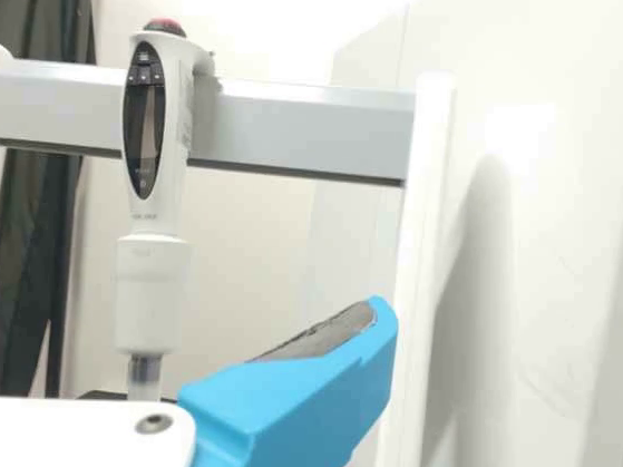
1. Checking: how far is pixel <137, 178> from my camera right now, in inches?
9.6 inches
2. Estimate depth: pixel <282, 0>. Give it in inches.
42.1 inches
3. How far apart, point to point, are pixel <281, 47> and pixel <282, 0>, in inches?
3.8 inches
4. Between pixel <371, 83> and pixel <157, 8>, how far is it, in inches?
35.1 inches
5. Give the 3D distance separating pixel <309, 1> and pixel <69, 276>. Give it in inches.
32.0 inches
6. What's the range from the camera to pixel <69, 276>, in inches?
44.2 inches
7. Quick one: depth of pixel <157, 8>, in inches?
44.6 inches
